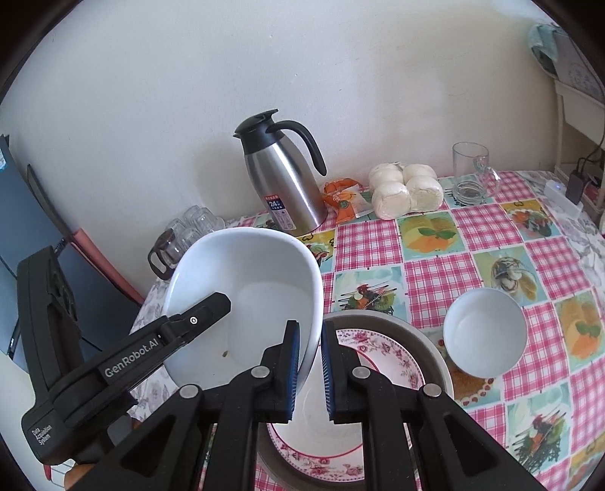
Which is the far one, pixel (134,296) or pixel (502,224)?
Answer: pixel (134,296)
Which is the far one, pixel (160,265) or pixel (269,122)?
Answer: pixel (160,265)
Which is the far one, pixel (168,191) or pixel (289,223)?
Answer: pixel (168,191)
